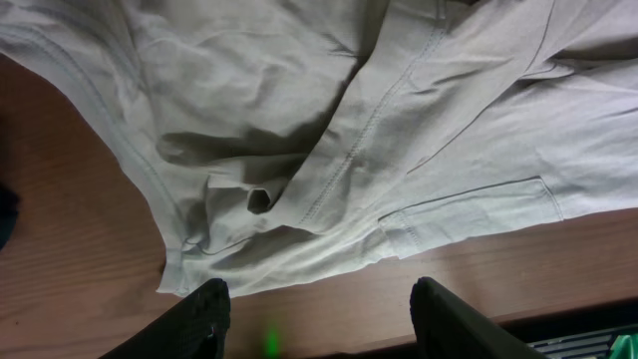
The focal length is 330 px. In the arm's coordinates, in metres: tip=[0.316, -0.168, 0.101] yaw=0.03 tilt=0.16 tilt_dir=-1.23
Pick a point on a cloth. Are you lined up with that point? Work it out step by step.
Cloth: at (344, 134)
Spot straight below the gripper: (311, 129)
Offset right in the image ≈ 0.018 m
Offset up in the image ≈ 0.000 m
Image right, in the arm's axes = (cos(yaw), sin(yaw)) = (cos(0.03), sin(0.03)) = (1.000, 0.030)
Image up, in the arm's axes = (-sin(yaw), cos(yaw)) = (-0.030, 1.000)
Move = offset right · image right + offset up · image up = 0.018 · (1.000, 0.030) + 0.000 · (-0.030, 1.000) = (0.018, 0.001) m
New position = tip + move = (0.316, -0.168) + (0.018, 0.001) = (0.334, -0.167) m
Distance to move = √(0.018² + 0.001²) = 0.018 m
Lined up (within 0.02 m)? 0.018 < 0.02, so yes
